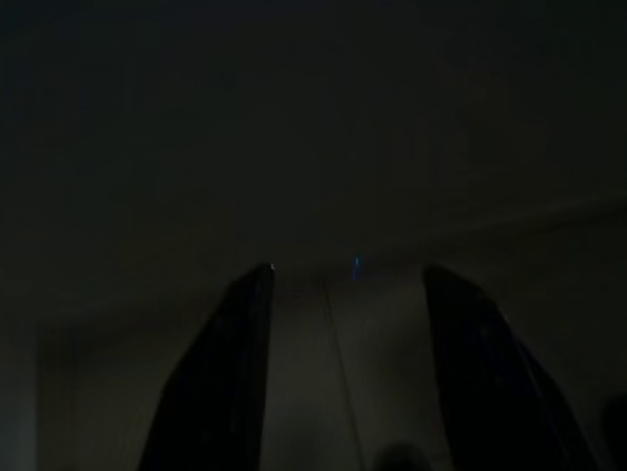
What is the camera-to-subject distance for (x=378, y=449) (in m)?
0.63

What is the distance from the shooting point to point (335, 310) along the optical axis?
0.70 meters

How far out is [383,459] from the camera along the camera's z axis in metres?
0.63

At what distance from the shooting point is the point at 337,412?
25.70 inches

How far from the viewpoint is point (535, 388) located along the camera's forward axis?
0.07 meters

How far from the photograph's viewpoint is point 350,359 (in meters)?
0.67
